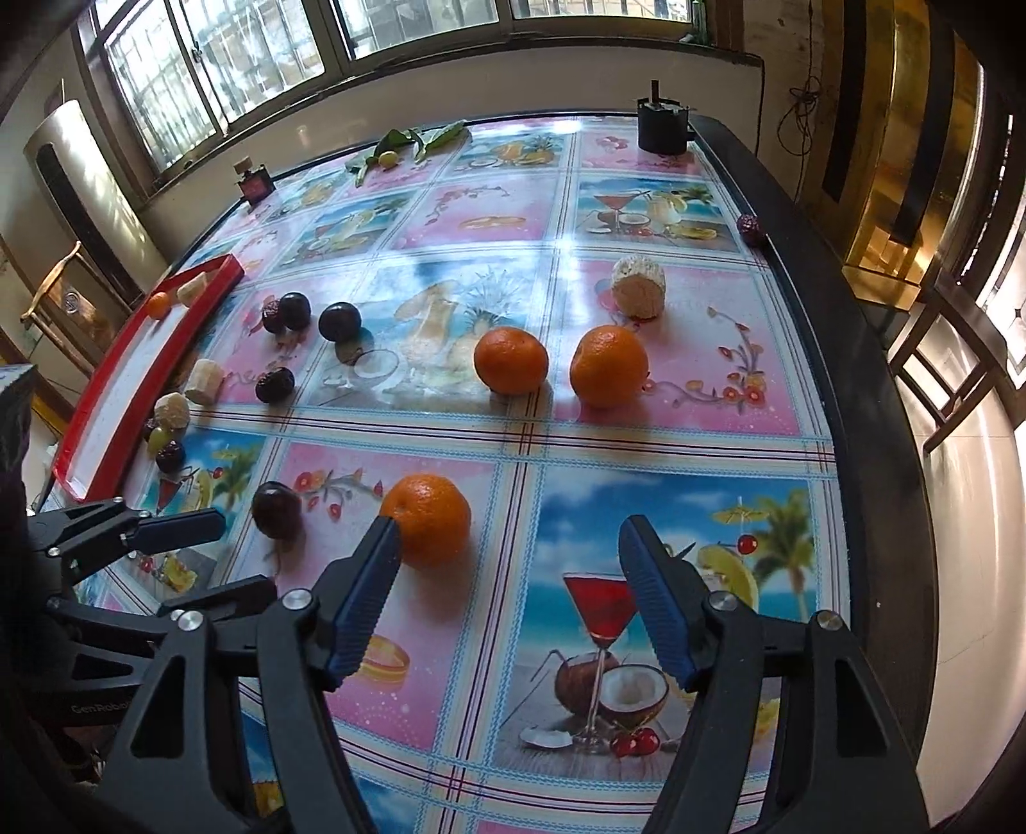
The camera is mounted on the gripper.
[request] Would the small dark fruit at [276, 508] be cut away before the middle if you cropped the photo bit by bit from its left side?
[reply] Yes.
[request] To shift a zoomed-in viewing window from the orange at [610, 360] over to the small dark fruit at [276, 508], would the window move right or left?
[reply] Left.
